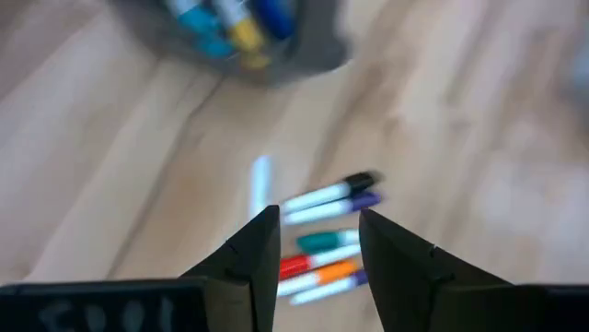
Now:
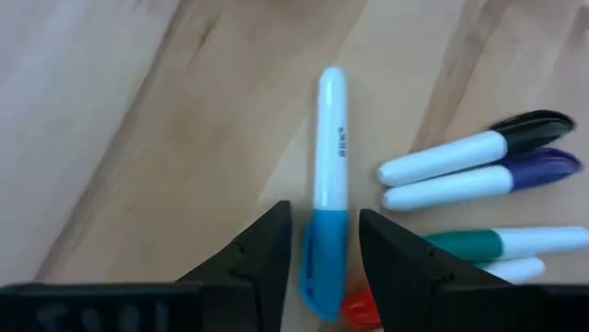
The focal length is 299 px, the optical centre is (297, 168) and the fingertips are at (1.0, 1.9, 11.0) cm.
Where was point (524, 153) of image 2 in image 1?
[358, 193]
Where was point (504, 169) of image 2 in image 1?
[349, 201]
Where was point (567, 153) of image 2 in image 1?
[373, 194]
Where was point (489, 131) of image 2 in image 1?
[341, 183]
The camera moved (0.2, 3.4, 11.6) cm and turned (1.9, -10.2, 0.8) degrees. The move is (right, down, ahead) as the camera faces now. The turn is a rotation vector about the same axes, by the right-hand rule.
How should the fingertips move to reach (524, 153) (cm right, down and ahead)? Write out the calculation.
Match in image 1: (358, 193)
Lens distortion: small
Corrected for the turn = (358, 193) rotated by (-1.9, 10.2, -0.8) degrees = (417, 203)
Disparity in x = 417 - 524 = -107 px
Pixels from centre = 417 - 297 = 120 px
Depth = (focal length * move right - pixels from centre * move ahead) / disparity = (299 * 0.2 - 120 * 11.6) / (-107) = (59.8 - 1392) / (-107) = -1332.2 / (-107) = 12.5 cm
Right of the camera = (x - centre x) * depth / focal length = (524 - 297) * 12.5 / 299 = 9.5 cm
Down from the camera = (y - centre y) * depth / focal length = (153 - 168) * 12.5 / 299 = -0.6 cm
Offset = (right, down, depth) - fingertips = (9.5, -0.6, 12.5) - (1.0, 1.9, 11.0) = (8.5, -2.5, 1.5) cm
If I closed now, would that point be between the fingertips? no
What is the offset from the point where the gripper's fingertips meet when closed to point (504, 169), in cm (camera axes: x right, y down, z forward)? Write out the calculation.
Match in image 1: (349, 201)
Lens distortion: small
Corrected for the turn = (349, 201) rotated by (-1.9, 10.2, -0.8) degrees = (407, 212)
Disparity in x = 407 - 504 = -97 px
Pixels from centre = 407 - 297 = 110 px
Depth = (focal length * move right - pixels from centre * move ahead) / disparity = (299 * 0.2 - 110 * 11.6) / (-97) = (59.8 - 1276) / (-97) = -1216.2 / (-97) = 12.5 cm
Right of the camera: about 8.8 cm
Down from the camera: about 0.0 cm
Offset = (right, down, depth) - fingertips = (8.8, 0.0, 12.5) - (1.0, 1.9, 11.0) = (7.8, -1.9, 1.5) cm
If I closed now, would that point be between the fingertips? no
